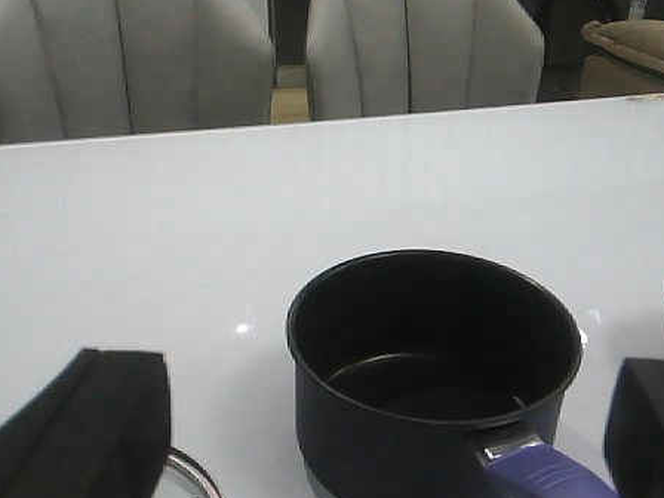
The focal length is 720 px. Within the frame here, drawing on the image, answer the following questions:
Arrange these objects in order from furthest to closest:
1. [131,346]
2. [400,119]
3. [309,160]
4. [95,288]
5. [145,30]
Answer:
[145,30]
[400,119]
[309,160]
[95,288]
[131,346]

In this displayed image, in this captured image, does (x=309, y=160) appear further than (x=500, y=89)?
No

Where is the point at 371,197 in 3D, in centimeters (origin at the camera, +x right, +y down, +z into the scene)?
(4.1, -5.4, 76.1)

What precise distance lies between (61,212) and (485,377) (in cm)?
44.5

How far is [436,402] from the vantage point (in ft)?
1.57

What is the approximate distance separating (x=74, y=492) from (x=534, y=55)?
1409mm

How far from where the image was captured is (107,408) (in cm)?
9.3

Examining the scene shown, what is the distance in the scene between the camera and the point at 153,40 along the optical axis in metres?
1.31

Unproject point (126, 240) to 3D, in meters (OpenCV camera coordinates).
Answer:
(-0.184, -0.008, 0.674)

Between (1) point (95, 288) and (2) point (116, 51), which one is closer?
(1) point (95, 288)

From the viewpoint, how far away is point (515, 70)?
1.39m

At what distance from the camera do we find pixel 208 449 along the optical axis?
45.3 centimetres

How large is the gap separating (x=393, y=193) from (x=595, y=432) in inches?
14.80

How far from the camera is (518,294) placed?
1.490 feet

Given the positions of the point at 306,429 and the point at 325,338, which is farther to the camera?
the point at 325,338

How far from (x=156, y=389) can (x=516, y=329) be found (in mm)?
390

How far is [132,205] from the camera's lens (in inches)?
28.94

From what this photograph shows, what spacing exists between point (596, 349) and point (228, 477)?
0.28 m

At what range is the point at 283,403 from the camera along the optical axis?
0.48m

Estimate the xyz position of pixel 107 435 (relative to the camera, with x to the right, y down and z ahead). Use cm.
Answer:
(-2.6, 2.2, 8.8)

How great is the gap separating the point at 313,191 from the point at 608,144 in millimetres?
403

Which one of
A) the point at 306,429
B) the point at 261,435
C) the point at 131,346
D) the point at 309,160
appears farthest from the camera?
the point at 309,160

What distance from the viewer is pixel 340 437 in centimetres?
38.4
